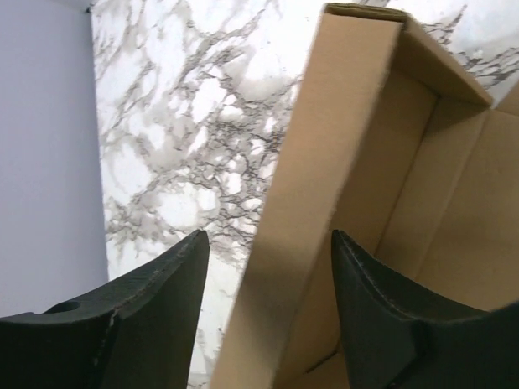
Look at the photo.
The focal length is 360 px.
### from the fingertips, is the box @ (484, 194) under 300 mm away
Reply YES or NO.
YES

